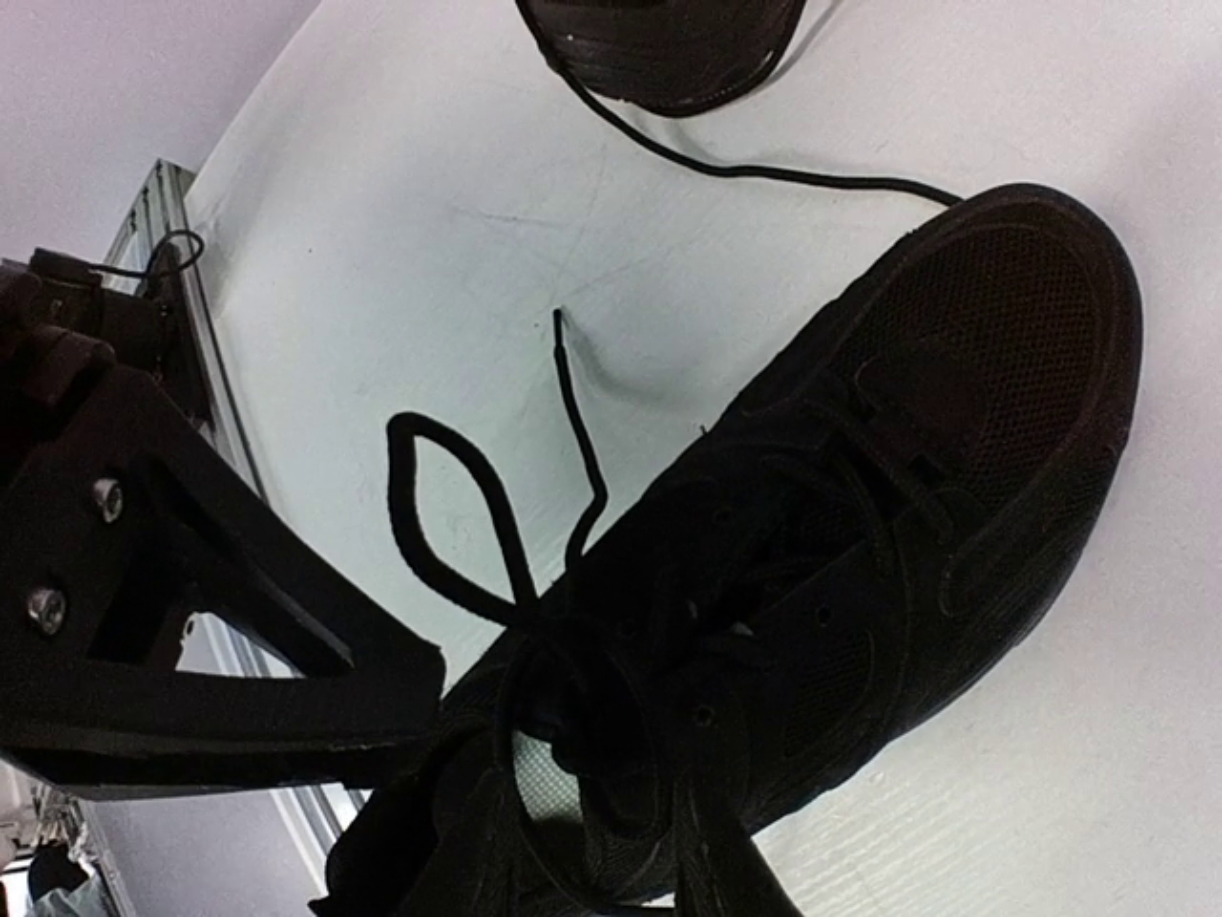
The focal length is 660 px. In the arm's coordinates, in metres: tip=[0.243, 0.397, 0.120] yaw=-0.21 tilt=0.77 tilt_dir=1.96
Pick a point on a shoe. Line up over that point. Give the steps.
Shoe: pixel (676, 58)
Going straight down, the gripper lands at: (663, 754)
Gap right in the image: about -0.015 m
Gap up in the image: about 0.213 m
Image right, in the arm's axes = (cos(yaw), sin(yaw)) = (cos(-0.21), sin(-0.21)) = (0.978, -0.208)
Image up, in the arm's axes = (-sin(yaw), cos(yaw)) = (0.208, 0.978)
Move = gap right * image right + gap up * image up = -0.015 * (0.978, -0.208) + 0.213 * (0.208, 0.978) = (0.030, 0.211) m
Target = tip + move = (0.243, 0.397) + (0.030, 0.211) = (0.273, 0.608) m
Length of the move = sqrt(0.030^2 + 0.211^2) = 0.213 m
Lined up already (within 0.02 m)? 0.213 >= 0.02, so no
